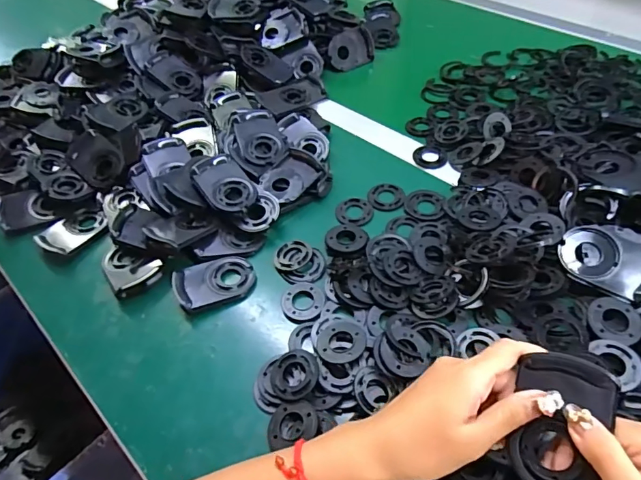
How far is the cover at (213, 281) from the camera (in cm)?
48.4
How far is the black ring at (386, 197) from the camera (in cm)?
55.6
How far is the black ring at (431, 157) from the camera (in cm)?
59.5
